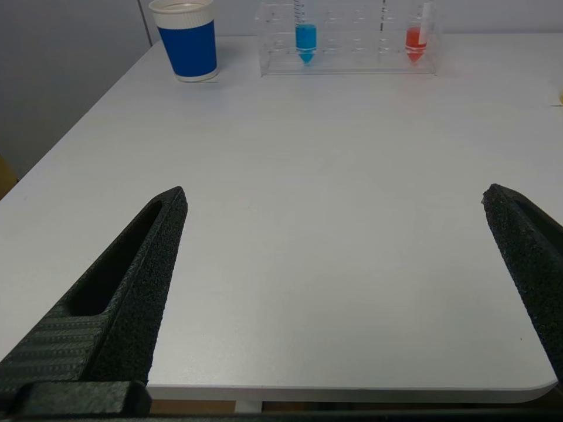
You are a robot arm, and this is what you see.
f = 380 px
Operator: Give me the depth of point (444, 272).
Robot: Its depth is about 25.1 centimetres.
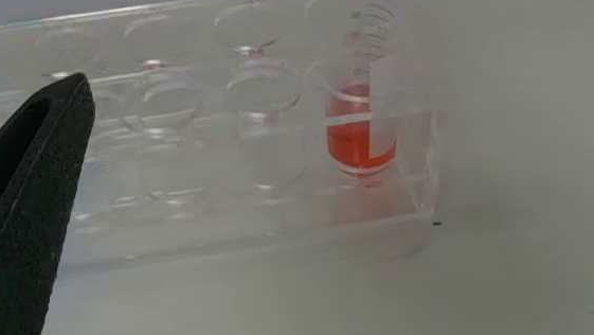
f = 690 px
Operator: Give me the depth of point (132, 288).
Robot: Its depth is about 28.5 centimetres.
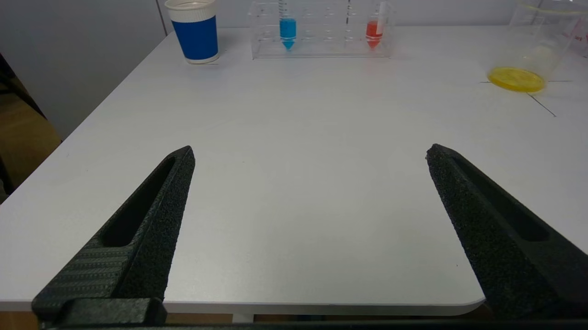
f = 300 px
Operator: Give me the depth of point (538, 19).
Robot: Its depth is about 40.4 centimetres.
